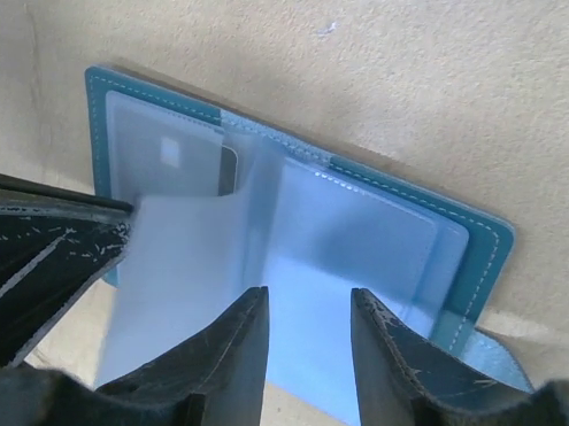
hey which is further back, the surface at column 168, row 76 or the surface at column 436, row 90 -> The surface at column 168, row 76
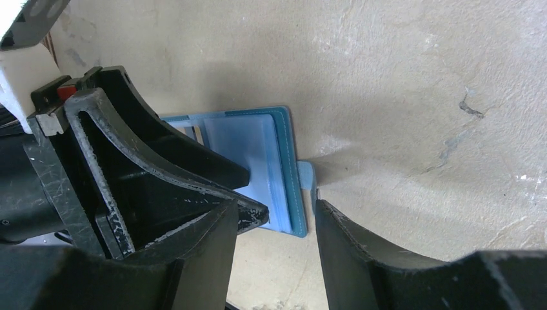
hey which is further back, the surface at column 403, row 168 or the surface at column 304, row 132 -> The surface at column 304, row 132
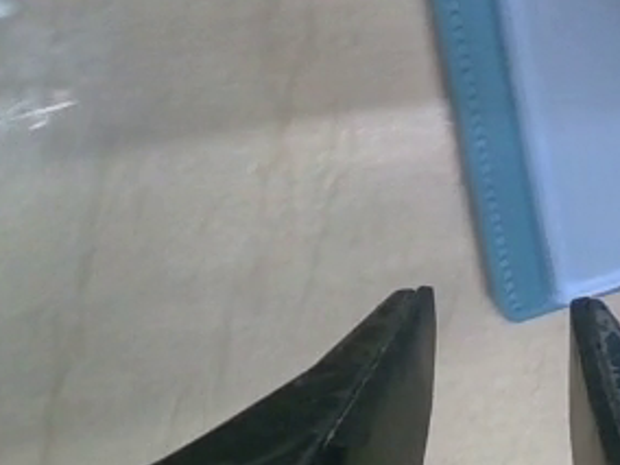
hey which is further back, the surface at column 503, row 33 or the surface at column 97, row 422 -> The surface at column 97, row 422
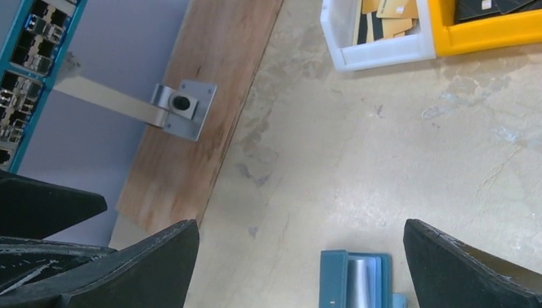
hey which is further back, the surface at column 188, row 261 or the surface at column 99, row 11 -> The surface at column 99, row 11
